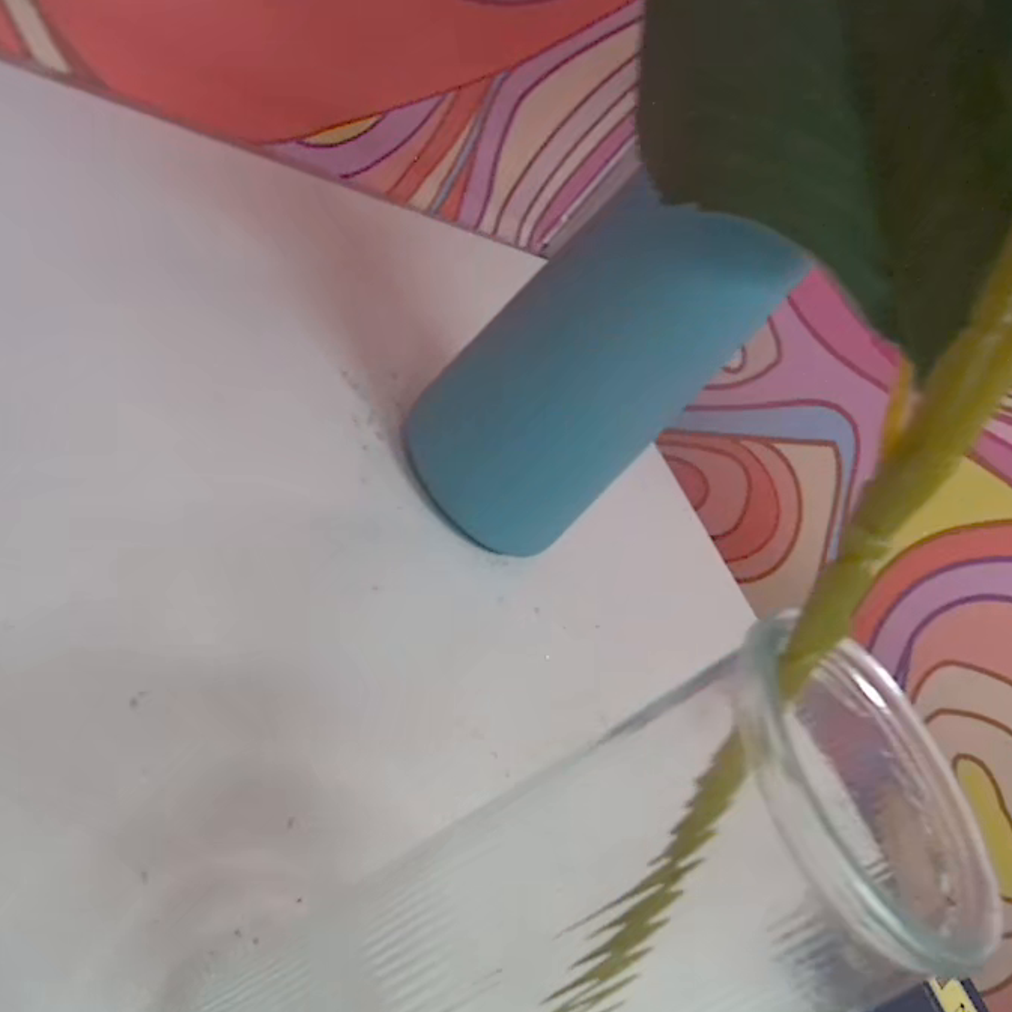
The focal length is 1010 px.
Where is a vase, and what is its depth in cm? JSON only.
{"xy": [627, 321], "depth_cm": 42.8}
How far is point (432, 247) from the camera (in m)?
0.659
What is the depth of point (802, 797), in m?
0.167
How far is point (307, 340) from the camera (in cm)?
50.0
